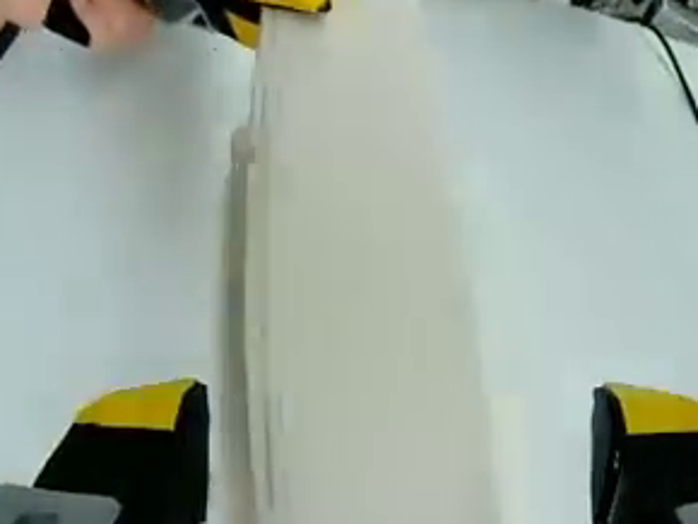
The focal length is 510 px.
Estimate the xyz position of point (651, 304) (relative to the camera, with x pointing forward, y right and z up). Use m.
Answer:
(0.253, 0.169, -0.031)

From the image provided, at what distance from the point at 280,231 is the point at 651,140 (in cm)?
35.2

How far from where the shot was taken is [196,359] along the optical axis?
19.4 centimetres

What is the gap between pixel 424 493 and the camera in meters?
0.101

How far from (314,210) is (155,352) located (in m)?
0.110

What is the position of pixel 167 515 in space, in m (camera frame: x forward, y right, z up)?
(0.074, -0.031, -0.044)

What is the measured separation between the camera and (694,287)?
0.267m

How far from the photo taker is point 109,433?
92mm

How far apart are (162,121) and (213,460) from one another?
0.575 feet

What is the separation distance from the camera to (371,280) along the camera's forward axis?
4.62 inches

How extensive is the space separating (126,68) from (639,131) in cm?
37.8

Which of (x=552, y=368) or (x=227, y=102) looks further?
(x=227, y=102)

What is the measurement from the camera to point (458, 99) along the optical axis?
31.8cm

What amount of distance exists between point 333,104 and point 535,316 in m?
0.157

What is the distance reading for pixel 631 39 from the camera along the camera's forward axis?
1.489 ft

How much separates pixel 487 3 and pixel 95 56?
1.126ft

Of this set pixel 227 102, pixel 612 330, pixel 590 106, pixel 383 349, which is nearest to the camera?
pixel 383 349

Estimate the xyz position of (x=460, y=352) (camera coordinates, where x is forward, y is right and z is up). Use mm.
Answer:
(113, 25, -21)

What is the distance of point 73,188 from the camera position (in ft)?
0.722

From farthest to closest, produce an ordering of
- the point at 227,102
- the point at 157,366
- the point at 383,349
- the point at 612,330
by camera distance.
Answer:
1. the point at 227,102
2. the point at 612,330
3. the point at 157,366
4. the point at 383,349

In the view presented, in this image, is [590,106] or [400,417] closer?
[400,417]

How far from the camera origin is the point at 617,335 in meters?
0.238

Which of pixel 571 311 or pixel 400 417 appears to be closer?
pixel 400 417
